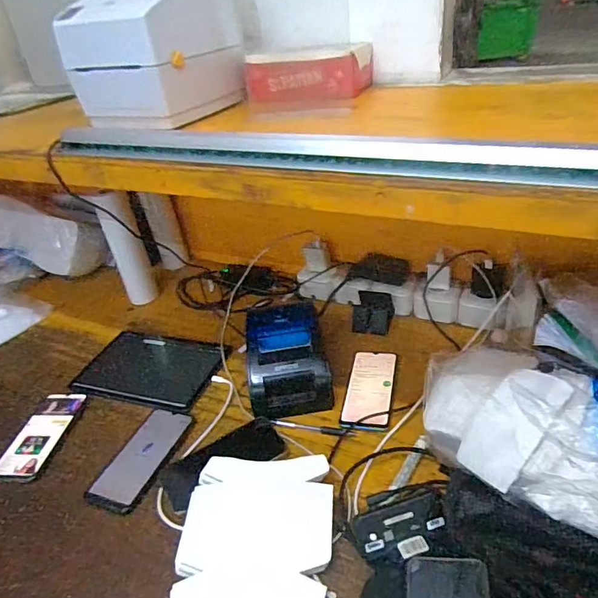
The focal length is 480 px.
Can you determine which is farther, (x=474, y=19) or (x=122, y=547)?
(x=474, y=19)

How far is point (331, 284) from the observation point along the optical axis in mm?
961

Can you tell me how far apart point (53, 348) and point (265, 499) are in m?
0.561

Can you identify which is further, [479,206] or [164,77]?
[164,77]

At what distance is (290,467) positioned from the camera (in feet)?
2.065

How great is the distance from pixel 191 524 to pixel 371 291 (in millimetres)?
482

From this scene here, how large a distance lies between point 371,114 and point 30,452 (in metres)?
0.692

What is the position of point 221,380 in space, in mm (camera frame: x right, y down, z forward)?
(-130, 138, 812)

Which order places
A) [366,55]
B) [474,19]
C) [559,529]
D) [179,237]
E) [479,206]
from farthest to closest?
[474,19]
[179,237]
[366,55]
[559,529]
[479,206]

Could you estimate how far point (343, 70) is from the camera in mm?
683

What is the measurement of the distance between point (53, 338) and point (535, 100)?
0.912 metres

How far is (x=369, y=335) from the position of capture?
0.864m

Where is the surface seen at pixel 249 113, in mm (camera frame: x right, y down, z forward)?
(-69, -263, 682)

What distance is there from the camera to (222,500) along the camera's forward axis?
603mm

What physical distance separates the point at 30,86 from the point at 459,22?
2.042 metres

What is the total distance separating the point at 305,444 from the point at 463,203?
0.417m

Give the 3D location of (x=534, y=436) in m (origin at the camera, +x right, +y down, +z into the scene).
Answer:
(0.236, 0.138, 0.471)

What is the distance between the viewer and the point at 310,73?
711 mm

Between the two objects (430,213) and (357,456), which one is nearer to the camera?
(430,213)

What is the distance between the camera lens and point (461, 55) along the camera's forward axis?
2.391 m

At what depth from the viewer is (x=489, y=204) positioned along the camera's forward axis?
0.399 metres

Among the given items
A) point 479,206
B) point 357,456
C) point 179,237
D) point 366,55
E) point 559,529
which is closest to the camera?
point 479,206

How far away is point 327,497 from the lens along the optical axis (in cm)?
58.3
